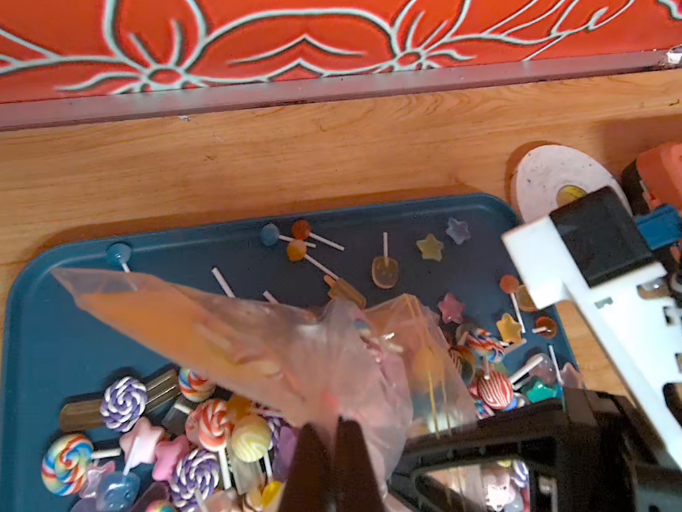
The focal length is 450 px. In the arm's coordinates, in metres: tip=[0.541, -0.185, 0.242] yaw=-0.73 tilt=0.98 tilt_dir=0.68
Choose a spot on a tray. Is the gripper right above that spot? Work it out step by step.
Tray: at (65, 352)
Spot straight below the gripper: (251, 448)
Offset right in the picture ≈ -0.113 m
Offset up in the picture ≈ 0.049 m
Picture right, in the arm's axes = (cos(yaw), sin(yaw)) = (cos(-0.73), sin(-0.73)) = (0.745, -0.667)
Picture up, in the arm's axes = (-sin(yaw), cos(yaw)) = (0.667, 0.745)
Move = offset right · picture right + offset up · picture up = -0.113 · (0.745, -0.667) + 0.049 · (0.667, 0.745) = (-0.052, 0.112) m
New position = tip + move = (0.541, -0.185) + (-0.052, 0.112) = (0.489, -0.073) m
Length of the move = √((-0.052)² + 0.112²) = 0.123 m
Lined up (within 0.02 m)? 0.123 ≥ 0.02, so no
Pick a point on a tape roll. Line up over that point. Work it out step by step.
Tape roll: at (558, 175)
Spot straight below the gripper: (251, 448)
Offset right in the picture ≈ 0.273 m
Offset up in the picture ≈ 0.209 m
Picture right, in the arm's axes = (cos(yaw), sin(yaw)) = (cos(-0.73), sin(-0.73)) = (0.745, -0.667)
Picture up, in the arm's axes = (-sin(yaw), cos(yaw)) = (0.667, 0.745)
Move = offset right · picture right + offset up · picture up = 0.273 · (0.745, -0.667) + 0.209 · (0.667, 0.745) = (0.343, -0.026) m
New position = tip + move = (0.541, -0.185) + (0.343, -0.026) = (0.884, -0.211) m
Length of the move = √(0.343² + (-0.026)²) = 0.344 m
Lined up to begin with (within 0.02 m)? 0.344 ≥ 0.02, so no
